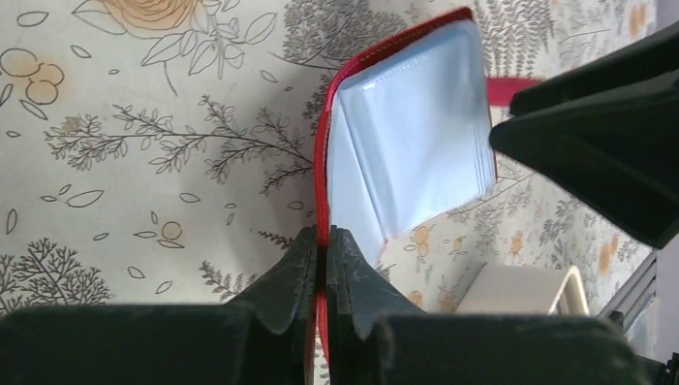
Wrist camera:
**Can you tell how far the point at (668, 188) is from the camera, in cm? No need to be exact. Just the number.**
15

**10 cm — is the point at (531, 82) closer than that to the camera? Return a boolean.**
false

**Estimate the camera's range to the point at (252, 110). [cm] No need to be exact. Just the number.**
18

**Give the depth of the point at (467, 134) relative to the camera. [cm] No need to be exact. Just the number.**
20

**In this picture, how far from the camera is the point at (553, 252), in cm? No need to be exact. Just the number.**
41

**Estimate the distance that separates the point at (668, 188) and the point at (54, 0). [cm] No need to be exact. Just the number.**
22

